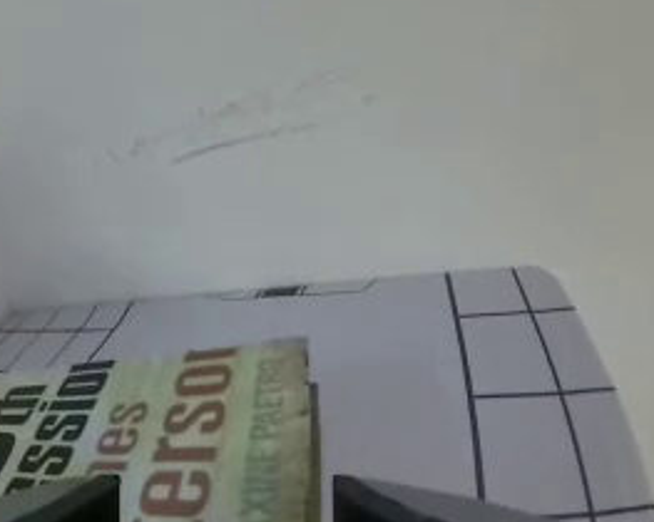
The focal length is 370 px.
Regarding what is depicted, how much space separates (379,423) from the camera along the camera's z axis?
19.6cm

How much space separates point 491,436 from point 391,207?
163 mm

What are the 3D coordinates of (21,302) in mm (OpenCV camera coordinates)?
(-393, 47, 380)

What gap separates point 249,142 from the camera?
0.860 ft

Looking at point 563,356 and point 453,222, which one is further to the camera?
point 453,222

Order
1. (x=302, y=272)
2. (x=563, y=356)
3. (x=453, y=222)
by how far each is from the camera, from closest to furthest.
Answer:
1. (x=563, y=356)
2. (x=453, y=222)
3. (x=302, y=272)

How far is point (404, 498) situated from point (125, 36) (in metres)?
0.30

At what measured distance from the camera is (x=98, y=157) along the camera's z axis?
0.27 meters

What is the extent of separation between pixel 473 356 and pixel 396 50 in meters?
0.19

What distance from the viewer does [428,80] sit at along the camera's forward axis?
0.23 m

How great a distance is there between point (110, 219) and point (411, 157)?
0.851 feet

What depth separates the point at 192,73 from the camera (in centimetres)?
23.8

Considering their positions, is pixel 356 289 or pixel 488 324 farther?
pixel 356 289

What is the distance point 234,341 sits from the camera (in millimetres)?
271

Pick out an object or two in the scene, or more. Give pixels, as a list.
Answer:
- book (172, 466)

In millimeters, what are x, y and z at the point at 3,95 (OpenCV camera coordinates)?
(-275, -160, 244)

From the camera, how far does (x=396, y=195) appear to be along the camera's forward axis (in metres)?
0.27

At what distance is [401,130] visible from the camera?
25.0 centimetres
